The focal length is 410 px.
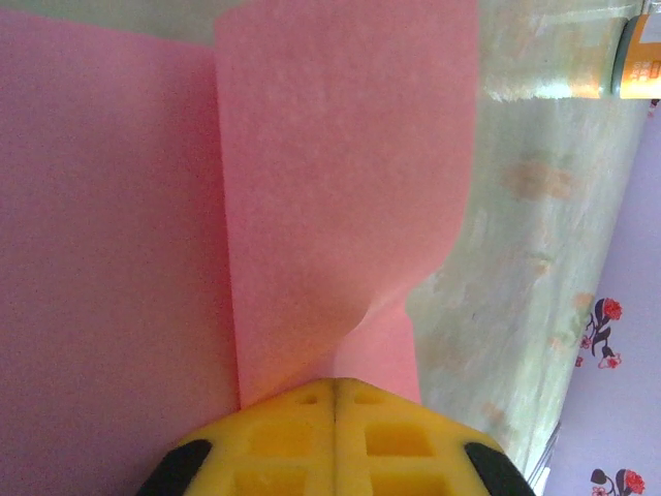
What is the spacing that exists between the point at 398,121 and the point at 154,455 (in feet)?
0.26

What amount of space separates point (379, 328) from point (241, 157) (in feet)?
0.20

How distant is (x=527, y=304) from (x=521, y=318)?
1.1 cm

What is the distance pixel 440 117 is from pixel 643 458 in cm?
69.7

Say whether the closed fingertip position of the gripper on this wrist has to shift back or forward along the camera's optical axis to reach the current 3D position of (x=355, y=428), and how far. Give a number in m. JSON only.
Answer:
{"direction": "back", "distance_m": 0.027}

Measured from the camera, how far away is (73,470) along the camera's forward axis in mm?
54

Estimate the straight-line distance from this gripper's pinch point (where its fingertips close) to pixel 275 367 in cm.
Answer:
2.1

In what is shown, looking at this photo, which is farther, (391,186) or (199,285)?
(391,186)

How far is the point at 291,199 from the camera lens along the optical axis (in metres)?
0.07

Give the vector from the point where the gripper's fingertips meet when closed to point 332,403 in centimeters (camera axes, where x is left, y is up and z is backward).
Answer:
(0.1, 0.0, 1.8)

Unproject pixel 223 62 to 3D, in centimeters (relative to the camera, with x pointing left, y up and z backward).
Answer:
(1.5, 2.6, -5.6)

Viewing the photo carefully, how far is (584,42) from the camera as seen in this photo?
0.20 meters

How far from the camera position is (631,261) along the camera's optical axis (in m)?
0.57

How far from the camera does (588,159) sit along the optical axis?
28.4 centimetres

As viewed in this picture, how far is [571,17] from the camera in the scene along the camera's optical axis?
6.93 inches

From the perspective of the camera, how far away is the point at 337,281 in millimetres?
86

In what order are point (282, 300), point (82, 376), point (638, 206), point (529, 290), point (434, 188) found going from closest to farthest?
point (82, 376), point (282, 300), point (434, 188), point (529, 290), point (638, 206)

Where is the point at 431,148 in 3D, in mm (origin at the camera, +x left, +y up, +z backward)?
(-26, 26, -105)

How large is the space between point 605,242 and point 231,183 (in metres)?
0.57

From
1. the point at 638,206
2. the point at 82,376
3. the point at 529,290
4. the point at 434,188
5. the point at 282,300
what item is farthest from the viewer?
the point at 638,206

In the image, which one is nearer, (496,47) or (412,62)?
(412,62)

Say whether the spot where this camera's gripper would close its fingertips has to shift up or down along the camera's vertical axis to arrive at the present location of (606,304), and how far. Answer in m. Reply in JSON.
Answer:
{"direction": "down", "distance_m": 0.054}

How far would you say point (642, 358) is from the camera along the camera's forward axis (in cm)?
56.4

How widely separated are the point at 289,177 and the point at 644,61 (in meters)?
0.30

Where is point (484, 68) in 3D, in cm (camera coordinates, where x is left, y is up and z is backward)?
(-4.7, 5.4, -12.2)

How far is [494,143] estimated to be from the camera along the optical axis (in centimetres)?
14.2

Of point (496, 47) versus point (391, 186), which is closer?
point (391, 186)
